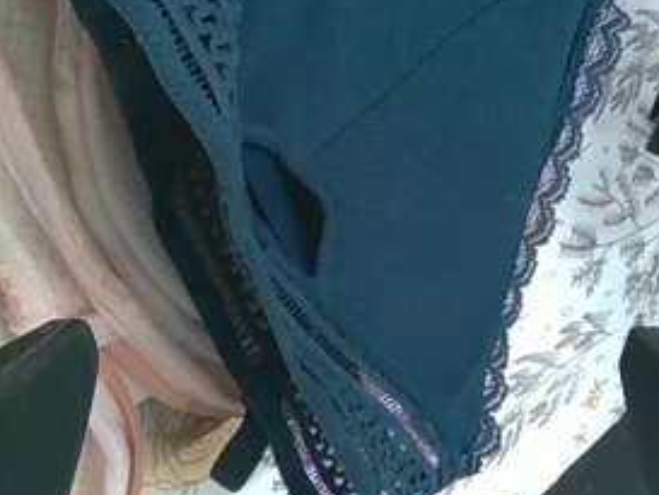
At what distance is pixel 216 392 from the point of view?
9.28 inches

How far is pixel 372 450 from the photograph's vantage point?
0.20 meters

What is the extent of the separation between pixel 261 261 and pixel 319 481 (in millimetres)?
51

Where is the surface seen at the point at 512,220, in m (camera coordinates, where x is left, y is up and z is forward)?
(-0.049, 0.007, 0.249)

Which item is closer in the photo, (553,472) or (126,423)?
(126,423)

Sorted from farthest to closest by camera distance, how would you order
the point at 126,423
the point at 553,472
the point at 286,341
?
the point at 553,472 > the point at 126,423 > the point at 286,341

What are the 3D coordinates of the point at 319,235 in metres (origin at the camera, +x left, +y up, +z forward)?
(0.002, 0.003, 0.204)

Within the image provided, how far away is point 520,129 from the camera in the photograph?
0.25 meters

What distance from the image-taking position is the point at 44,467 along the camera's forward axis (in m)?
0.13

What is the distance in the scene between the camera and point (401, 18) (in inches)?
8.60

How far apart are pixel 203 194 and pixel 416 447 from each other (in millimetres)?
73

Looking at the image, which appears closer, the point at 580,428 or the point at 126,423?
the point at 126,423

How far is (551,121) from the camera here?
0.26m

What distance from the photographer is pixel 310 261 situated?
20.0 centimetres

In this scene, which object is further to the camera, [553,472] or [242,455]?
[553,472]

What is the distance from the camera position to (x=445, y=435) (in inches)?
8.78

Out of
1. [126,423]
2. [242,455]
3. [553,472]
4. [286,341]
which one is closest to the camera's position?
[286,341]

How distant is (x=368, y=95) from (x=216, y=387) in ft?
0.26

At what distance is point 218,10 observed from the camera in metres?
0.16

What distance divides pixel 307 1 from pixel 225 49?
4.1cm

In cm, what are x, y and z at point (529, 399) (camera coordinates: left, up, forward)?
(-7.6, -5.7, 35.7)

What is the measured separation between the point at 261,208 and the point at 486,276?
0.246 ft

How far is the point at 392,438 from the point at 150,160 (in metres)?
0.08
